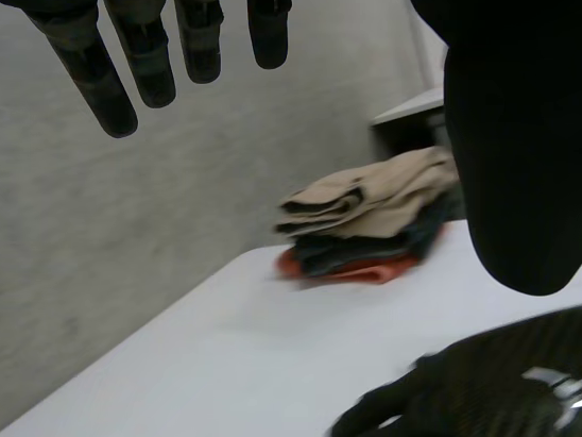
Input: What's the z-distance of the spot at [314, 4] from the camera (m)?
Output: 1.470 m
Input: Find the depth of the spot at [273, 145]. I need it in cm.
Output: 115.8 cm
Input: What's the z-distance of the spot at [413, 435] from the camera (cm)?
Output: 16.5 cm
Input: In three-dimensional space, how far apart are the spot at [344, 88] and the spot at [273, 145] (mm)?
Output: 574 mm
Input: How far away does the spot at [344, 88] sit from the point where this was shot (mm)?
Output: 1588 mm
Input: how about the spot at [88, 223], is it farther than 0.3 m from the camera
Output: yes
